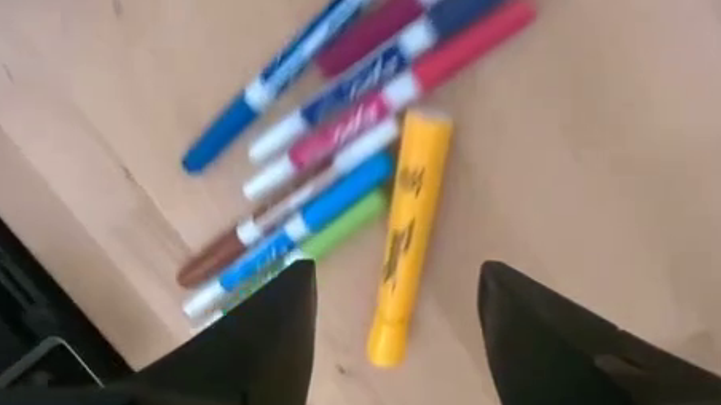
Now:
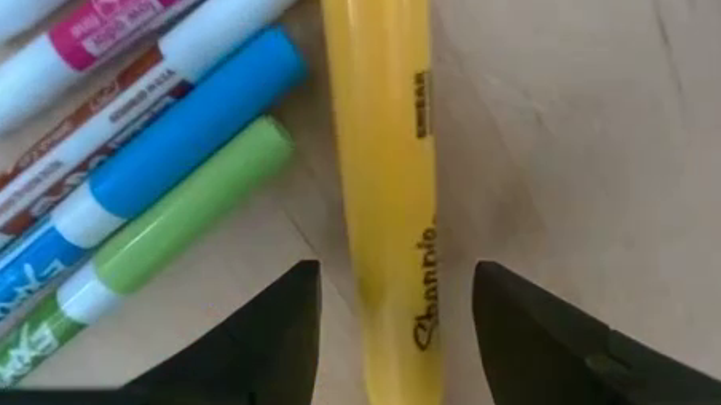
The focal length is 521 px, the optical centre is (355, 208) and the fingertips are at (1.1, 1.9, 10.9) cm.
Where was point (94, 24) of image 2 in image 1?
[307, 152]
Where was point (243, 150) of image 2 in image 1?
[365, 204]
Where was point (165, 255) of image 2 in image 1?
[330, 247]
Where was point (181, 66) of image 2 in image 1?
[342, 169]
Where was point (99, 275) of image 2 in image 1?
[301, 254]
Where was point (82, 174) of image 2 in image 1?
[298, 210]
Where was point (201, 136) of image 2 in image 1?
[348, 197]
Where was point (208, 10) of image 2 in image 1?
[355, 147]
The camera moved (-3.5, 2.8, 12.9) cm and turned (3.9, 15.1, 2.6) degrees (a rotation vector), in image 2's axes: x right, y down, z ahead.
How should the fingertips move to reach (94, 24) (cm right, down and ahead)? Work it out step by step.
Same point in image 1: (307, 152)
Lens distortion: small
Corrected for the turn = (307, 152) rotated by (-3.9, -15.1, -2.6) degrees = (160, 191)
Parallax in y = 191 - 24 = 167 px
Pixels from centre = 191 - 208 = -17 px
Depth = (focal length * move down - pixels from centre * move ahead) / parallax = (521 * 2.8 - (-17) * 12.9) / 167 = (1458.8 - (-219.3)) / 167 = 1678.1 / 167 = 10.0 cm
Right of the camera = (x - centre x) * depth / focal length = (94 - 355) * 10.0 / 521 = -5.0 cm
Down from the camera = (y - centre y) * depth / focal length = (24 - 208) * 10.0 / 521 = -3.5 cm
Offset = (right, down, depth) - fingertips = (-5.0, -3.5, 10.0) - (1.1, 1.9, 10.9) = (-6.1, -5.4, -0.9) cm
Between the fingers? no
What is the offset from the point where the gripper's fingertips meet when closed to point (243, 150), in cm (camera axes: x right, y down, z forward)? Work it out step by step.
Same point in image 1: (365, 204)
Lens distortion: small
Corrected for the turn = (365, 204) rotated by (-3.9, -15.1, -2.6) degrees = (226, 243)
Parallax in y = 243 - 150 = 93 px
Pixels from centre = 243 - 208 = 35 px
Depth = (focal length * move down - pixels from centre * move ahead) / parallax = (521 * 2.8 - 35 * 12.9) / 93 = (1458.8 - 451.5) / 93 = 1007.3 / 93 = 10.8 cm
Right of the camera = (x - centre x) * depth / focal length = (243 - 355) * 10.8 / 521 = -2.3 cm
Down from the camera = (y - centre y) * depth / focal length = (150 - 208) * 10.8 / 521 = -1.2 cm
Offset = (right, down, depth) - fingertips = (-2.3, -1.2, 10.8) - (1.1, 1.9, 10.9) = (-3.4, -3.1, -0.1) cm
Between the fingers? no
